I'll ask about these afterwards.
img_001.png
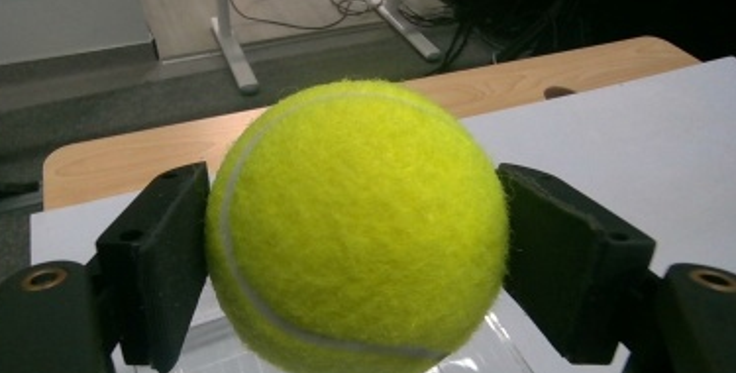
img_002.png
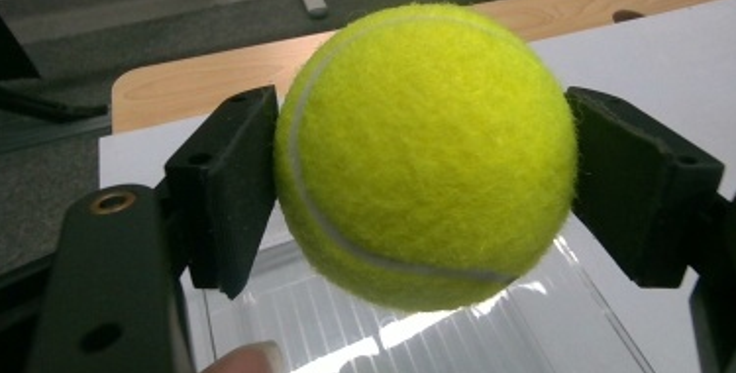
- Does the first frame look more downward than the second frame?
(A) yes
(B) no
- B
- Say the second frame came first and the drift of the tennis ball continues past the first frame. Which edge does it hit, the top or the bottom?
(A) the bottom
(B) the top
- A
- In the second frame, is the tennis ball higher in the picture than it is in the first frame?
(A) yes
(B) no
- A
